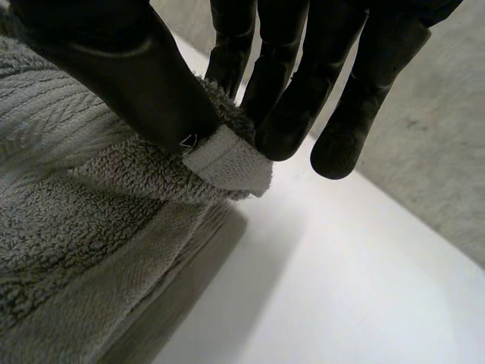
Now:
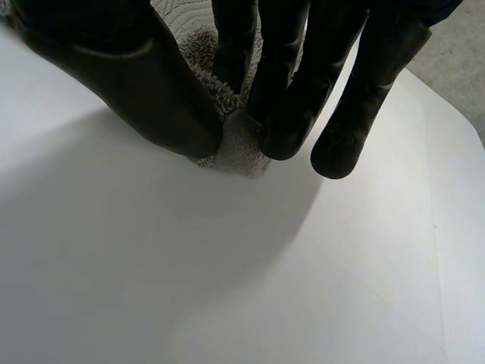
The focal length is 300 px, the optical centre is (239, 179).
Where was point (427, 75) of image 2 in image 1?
[432, 219]
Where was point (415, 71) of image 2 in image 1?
[419, 214]
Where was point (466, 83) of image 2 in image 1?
[480, 232]
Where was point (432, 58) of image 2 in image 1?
[436, 202]
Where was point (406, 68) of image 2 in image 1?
[408, 210]
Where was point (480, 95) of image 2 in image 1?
out of view
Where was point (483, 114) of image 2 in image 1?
out of view
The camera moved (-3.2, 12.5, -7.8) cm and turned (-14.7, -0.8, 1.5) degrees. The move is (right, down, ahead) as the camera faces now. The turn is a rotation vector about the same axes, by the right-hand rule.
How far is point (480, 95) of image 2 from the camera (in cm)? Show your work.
Match in image 1: out of view, so can't triangulate
Depth by eye ≈ 51.8 cm
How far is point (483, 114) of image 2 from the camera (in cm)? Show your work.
Match in image 1: out of view, so can't triangulate
Depth by eye ≈ 52.6 cm
